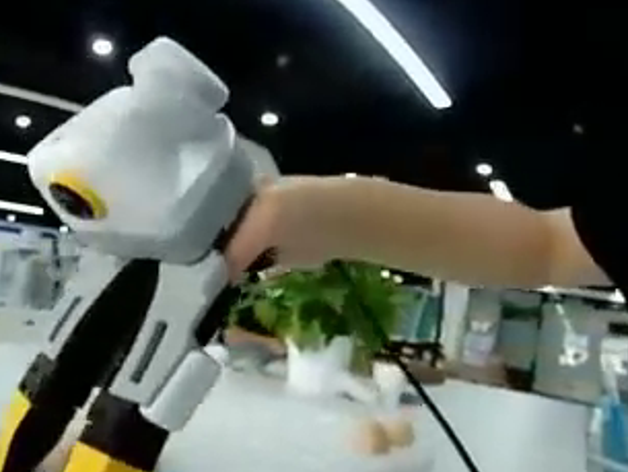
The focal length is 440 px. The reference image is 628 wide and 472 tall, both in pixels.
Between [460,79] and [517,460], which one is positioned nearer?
[517,460]

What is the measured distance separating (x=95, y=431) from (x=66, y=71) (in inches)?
156.34

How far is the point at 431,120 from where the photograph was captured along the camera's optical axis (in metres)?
3.91

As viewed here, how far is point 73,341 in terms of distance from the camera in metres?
0.17

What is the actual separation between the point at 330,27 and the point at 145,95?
3215 millimetres

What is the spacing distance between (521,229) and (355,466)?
0.767ft

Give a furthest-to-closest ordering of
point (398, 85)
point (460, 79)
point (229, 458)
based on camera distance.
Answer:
point (398, 85) > point (460, 79) > point (229, 458)

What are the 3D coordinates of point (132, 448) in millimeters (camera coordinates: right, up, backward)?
(-64, -75, -133)

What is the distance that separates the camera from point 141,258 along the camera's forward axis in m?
0.18

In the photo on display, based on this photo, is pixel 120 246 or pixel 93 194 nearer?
pixel 93 194

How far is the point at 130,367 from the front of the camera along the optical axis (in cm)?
14.9

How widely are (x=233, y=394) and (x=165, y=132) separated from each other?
0.67m

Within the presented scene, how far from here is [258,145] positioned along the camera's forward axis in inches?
173.11

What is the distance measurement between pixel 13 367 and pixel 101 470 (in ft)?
2.16

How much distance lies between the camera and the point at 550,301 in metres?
5.90

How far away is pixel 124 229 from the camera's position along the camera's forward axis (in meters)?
0.16

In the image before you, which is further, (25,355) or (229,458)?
(25,355)

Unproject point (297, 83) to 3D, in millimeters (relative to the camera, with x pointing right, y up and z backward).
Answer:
(-80, 1319, -3627)

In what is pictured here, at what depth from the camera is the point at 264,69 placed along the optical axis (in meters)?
3.44

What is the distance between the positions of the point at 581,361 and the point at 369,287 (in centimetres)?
618.0

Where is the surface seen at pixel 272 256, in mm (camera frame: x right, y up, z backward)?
(-20, -10, -212)

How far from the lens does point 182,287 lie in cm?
16.5

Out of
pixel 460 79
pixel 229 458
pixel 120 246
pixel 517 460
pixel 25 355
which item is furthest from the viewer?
pixel 460 79
